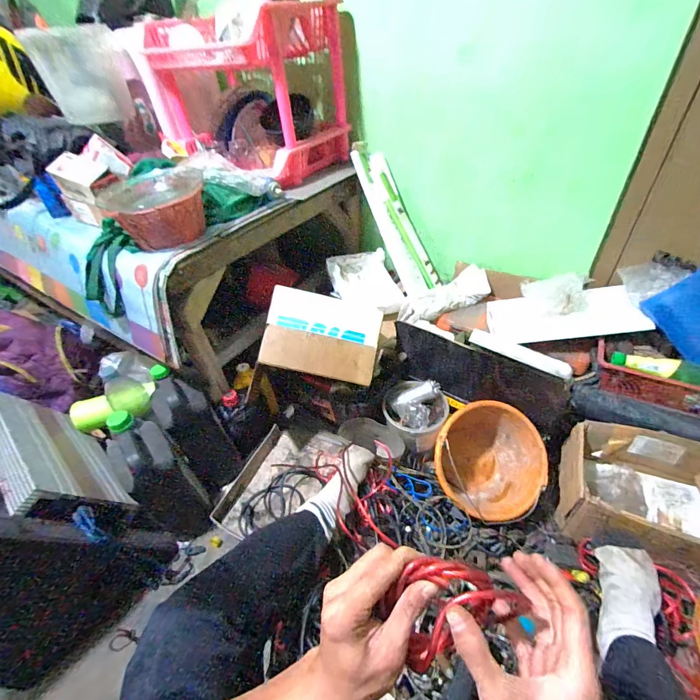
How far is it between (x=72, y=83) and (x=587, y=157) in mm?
1272

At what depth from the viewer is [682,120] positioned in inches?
27.76

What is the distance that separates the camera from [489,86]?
2.669ft

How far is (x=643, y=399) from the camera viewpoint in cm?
78.2

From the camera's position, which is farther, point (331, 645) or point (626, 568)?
point (626, 568)

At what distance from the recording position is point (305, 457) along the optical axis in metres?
1.01

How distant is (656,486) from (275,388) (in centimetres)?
96.5

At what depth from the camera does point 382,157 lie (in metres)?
1.00

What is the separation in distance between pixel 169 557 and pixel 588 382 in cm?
109.4

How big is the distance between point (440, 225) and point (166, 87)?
85.2cm

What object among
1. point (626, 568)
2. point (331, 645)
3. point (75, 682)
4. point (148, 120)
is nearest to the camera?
point (331, 645)

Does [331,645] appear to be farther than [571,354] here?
No

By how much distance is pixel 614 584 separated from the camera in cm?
61.2

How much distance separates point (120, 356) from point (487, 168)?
3.692 feet

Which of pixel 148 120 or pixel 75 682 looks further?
pixel 148 120

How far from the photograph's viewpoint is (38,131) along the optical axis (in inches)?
32.99

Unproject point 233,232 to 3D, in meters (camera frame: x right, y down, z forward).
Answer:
(-0.267, -0.267, 0.821)

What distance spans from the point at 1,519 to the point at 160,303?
45.4cm

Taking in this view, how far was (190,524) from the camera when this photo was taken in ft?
2.86

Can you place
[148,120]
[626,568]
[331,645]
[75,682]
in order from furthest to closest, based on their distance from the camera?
1. [148,120]
2. [75,682]
3. [626,568]
4. [331,645]

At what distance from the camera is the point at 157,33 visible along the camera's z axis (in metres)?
0.89

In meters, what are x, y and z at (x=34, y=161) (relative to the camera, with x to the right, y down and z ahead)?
(-0.732, -0.435, 0.837)

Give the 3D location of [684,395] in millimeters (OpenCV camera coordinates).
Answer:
(707, 98, 737)
